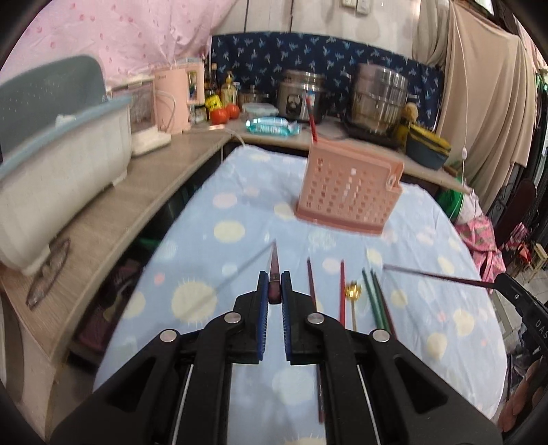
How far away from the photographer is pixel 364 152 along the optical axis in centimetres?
35.4

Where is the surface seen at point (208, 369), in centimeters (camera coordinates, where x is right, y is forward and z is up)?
(-1.9, 4.8, -4.3)

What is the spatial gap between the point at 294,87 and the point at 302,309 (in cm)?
99.0

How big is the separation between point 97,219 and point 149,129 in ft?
1.150

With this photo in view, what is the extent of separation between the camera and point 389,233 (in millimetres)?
395

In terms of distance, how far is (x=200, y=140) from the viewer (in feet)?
1.884

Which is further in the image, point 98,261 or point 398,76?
point 398,76

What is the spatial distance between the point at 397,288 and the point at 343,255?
0.113 m

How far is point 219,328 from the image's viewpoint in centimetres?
6.8

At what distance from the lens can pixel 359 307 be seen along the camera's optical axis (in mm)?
265

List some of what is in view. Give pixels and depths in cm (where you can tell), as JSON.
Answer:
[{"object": "pink kettle", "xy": [171, 99], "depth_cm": 52.3}, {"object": "wooden counter", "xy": [120, 212], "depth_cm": 29.1}, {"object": "dark red chopstick", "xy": [274, 269]}, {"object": "gold spoon", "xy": [352, 292], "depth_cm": 27.4}, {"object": "white dish tub", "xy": [51, 170]}, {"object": "pink slotted basket", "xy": [346, 191], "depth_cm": 34.9}]

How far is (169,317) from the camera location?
0.223 m

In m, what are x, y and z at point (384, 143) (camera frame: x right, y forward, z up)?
(0.508, 0.830, 0.364)

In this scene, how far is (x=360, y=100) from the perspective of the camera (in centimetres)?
76.2

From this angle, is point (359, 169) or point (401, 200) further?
point (401, 200)

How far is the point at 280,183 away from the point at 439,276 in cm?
40.8

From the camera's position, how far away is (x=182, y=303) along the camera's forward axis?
0.789 ft
